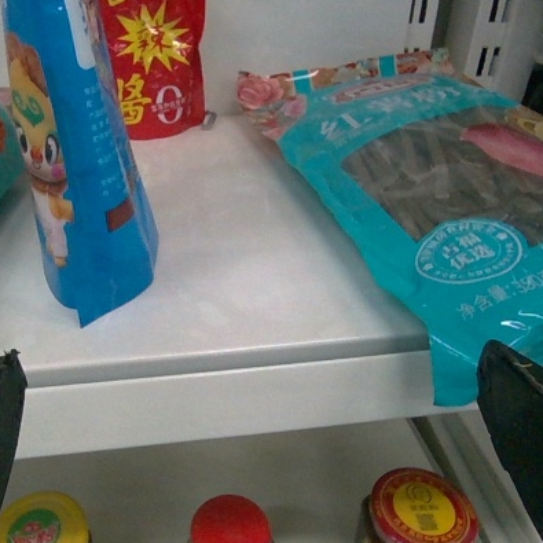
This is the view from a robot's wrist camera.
> teleop check: sideways distance from claw to the teal noodle bag at (480, 209)?
12.3 centimeters to the right
> In this picture, how far from the camera is the teal noodle bag at (480, 209)?
about 25.3 centimeters
